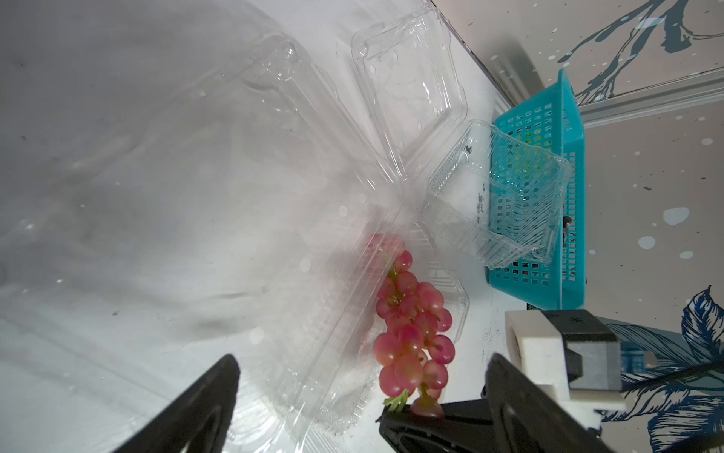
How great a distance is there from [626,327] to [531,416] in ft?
2.19

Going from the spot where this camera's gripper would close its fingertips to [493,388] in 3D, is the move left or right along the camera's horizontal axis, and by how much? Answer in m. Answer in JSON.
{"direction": "right", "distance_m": 0.047}

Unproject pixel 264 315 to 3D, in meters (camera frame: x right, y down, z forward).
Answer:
(-0.064, 0.059, 0.170)

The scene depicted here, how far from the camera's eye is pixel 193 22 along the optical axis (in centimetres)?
14.4

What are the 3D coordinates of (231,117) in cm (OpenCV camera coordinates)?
(-8.0, -6.0, 15.8)

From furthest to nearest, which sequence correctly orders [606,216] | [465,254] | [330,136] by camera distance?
[606,216]
[465,254]
[330,136]

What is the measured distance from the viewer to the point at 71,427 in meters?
0.11

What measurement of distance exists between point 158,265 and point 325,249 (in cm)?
10.6

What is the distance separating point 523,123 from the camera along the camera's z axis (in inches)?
16.00

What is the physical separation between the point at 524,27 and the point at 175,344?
570mm

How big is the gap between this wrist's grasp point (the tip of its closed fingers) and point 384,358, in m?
0.10

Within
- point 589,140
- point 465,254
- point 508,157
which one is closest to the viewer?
point 465,254

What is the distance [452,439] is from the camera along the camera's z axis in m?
0.16

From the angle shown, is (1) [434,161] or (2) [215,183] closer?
(2) [215,183]

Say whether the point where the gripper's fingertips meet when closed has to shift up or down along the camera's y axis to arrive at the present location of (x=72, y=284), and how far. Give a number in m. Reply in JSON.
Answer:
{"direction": "up", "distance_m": 0.024}

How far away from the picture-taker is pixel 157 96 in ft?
0.44

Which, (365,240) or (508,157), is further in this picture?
(508,157)

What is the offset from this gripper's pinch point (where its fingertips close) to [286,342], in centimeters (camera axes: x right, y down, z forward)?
(-5.3, 3.0, 8.6)

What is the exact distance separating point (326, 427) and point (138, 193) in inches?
7.97

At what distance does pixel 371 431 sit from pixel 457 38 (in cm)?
51.7

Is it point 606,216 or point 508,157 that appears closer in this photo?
point 508,157

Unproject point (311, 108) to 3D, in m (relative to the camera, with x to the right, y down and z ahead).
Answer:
(-0.038, -0.082, 0.198)

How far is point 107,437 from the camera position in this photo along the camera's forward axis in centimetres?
11.8

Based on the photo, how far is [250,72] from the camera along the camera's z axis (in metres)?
0.17

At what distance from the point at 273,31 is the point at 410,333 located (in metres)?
0.22

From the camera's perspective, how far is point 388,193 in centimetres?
25.9

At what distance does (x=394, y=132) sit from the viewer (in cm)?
26.8
